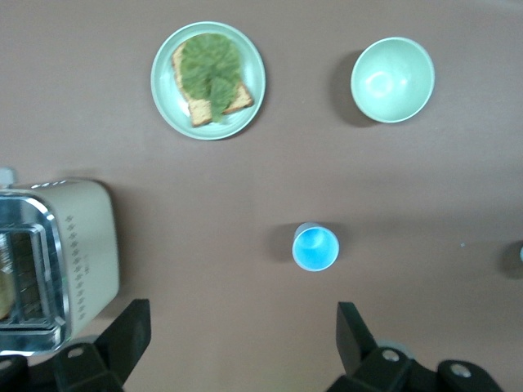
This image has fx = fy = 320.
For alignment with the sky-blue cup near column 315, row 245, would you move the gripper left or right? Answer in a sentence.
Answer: Relative to the gripper, the sky-blue cup near column 315, row 245 is on the right.
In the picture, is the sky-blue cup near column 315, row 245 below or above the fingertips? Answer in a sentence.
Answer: In the picture, the sky-blue cup near column 315, row 245 is above the fingertips.
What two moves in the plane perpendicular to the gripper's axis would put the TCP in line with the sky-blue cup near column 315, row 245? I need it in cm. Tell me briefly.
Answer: Move the gripper 10.6 cm right and 6.3 cm down.
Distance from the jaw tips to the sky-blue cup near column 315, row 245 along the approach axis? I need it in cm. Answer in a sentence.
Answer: The gripper's remaining advance to be level with the sky-blue cup near column 315, row 245 is 43.2 cm.
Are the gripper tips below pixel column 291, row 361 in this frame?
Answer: No.
